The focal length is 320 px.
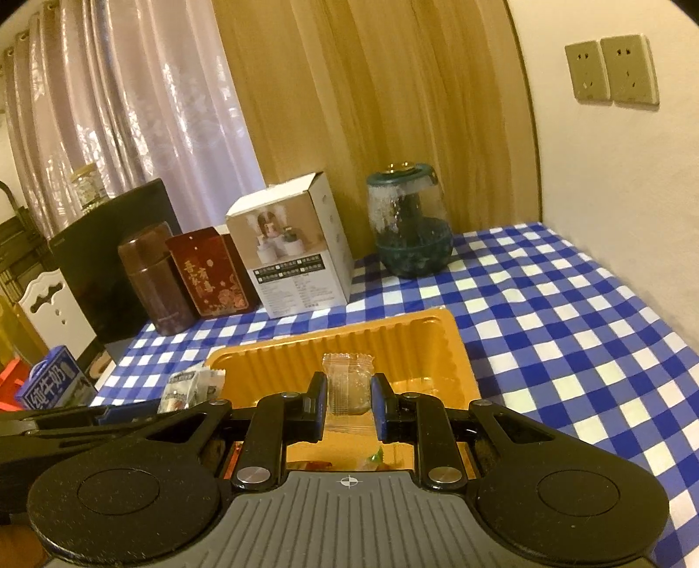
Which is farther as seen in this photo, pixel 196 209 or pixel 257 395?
pixel 196 209

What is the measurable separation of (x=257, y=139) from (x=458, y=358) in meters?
0.48

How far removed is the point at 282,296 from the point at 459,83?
1.560ft

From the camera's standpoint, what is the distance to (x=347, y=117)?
1.597 ft

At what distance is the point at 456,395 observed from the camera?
0.24 m

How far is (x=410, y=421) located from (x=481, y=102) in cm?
58.0

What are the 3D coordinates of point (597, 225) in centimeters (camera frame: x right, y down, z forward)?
(38.9, -12.0, 39.1)

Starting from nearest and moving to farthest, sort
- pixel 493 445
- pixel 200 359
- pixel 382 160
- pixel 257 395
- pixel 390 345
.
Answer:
pixel 493 445 → pixel 390 345 → pixel 257 395 → pixel 200 359 → pixel 382 160

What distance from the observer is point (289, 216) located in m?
0.43

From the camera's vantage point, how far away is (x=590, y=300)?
0.34 meters

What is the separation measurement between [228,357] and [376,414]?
29.3 centimetres

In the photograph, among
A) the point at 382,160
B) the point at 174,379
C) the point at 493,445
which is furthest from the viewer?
the point at 382,160

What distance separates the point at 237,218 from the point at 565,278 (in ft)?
1.59

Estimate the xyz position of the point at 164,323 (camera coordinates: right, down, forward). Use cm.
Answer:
(-34.7, 3.9, 54.4)

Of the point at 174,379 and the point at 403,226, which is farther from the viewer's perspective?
the point at 403,226

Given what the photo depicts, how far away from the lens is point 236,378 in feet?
1.18

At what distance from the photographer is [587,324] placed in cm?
31.6

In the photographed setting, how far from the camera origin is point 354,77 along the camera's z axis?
44.9cm

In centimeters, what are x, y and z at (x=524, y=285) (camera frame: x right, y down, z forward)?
(25.0, -2.4, 41.6)

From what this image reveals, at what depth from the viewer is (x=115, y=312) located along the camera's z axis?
0.78m

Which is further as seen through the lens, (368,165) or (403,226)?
(368,165)

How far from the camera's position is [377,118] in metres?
0.49

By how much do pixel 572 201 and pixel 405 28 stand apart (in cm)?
41.1
